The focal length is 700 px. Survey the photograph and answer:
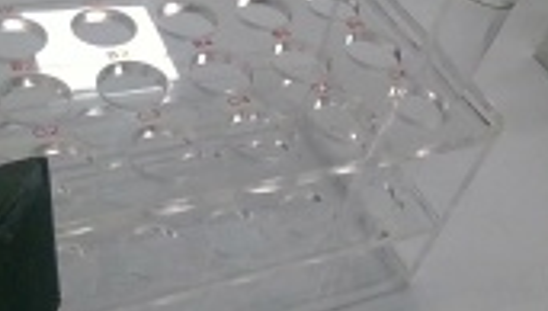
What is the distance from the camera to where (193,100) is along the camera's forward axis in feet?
0.57

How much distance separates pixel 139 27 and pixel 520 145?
18.3cm

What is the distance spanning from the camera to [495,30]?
0.17 metres

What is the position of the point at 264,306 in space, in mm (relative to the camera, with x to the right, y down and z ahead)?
(-3, 47, 214)

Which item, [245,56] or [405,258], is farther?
[405,258]

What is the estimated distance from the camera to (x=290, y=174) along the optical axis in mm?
164

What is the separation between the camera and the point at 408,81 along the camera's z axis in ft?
0.64

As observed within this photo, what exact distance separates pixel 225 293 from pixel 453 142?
78 mm

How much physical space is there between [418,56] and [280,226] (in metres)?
0.06

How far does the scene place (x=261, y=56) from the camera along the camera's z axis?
0.630 feet

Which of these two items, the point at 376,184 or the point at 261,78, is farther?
the point at 376,184

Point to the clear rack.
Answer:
(168, 190)

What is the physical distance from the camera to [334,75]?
192 millimetres

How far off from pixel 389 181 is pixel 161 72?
0.08m

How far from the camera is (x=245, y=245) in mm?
194

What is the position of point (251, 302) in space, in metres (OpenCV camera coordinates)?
(-0.007, 0.045, 0.211)

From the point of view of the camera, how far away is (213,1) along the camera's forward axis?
205mm

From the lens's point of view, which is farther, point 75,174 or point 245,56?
point 245,56
